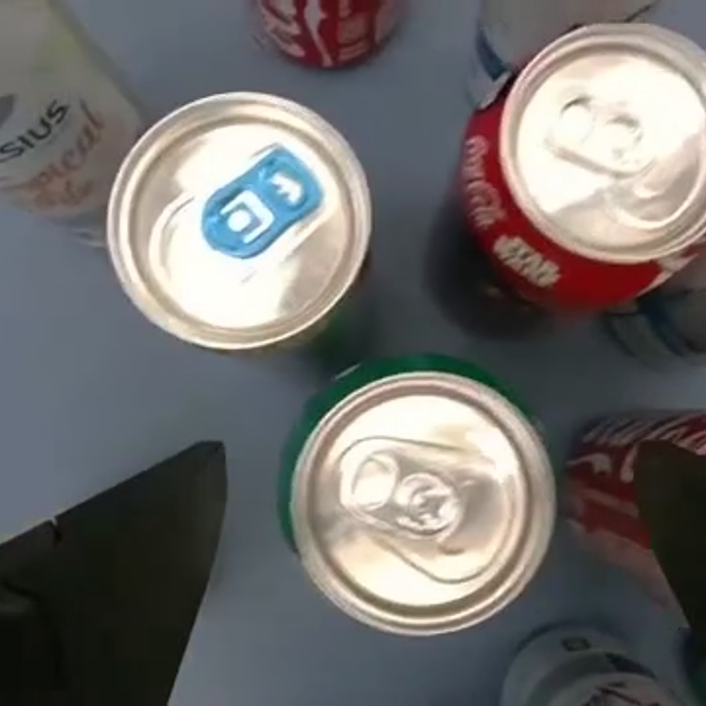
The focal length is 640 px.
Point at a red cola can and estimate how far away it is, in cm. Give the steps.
Location: (330, 32)
Endpoints: (267, 34), (389, 34)
Size in the image = 389 - 267 = 122 px
Real size ~ 4.9 cm
Depth = focal length * real size / size in the image = 640 * 4.9 / 122 = 25.7 cm
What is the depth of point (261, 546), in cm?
25.3
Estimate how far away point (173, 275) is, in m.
0.129
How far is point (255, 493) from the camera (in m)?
0.255
